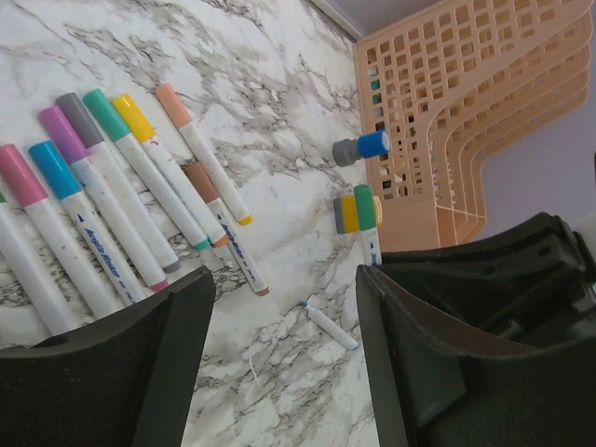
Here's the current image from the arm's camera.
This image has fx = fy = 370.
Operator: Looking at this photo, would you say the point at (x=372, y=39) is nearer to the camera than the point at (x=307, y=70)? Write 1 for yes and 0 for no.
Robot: 0
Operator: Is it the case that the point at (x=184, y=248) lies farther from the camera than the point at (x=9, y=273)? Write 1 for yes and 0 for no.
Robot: 1
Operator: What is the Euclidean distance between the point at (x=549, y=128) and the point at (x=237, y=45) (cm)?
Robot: About 61.9 centimetres
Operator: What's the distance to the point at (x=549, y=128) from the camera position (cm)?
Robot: About 67.0 centimetres
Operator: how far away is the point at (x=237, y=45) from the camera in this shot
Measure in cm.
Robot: About 33.5 centimetres
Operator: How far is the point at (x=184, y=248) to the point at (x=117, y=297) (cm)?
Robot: About 5.9 centimetres
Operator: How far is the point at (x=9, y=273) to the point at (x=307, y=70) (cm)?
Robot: About 35.7 centimetres
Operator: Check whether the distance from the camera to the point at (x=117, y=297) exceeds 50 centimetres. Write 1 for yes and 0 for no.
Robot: 0
